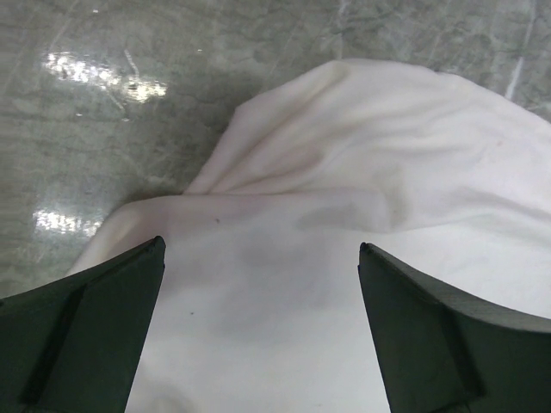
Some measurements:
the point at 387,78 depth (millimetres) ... 196
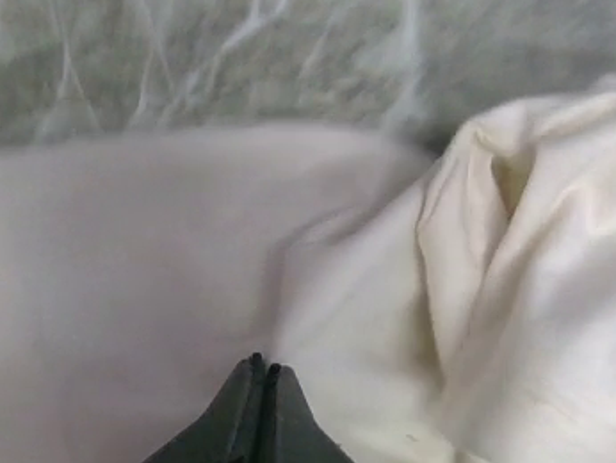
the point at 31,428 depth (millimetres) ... 173
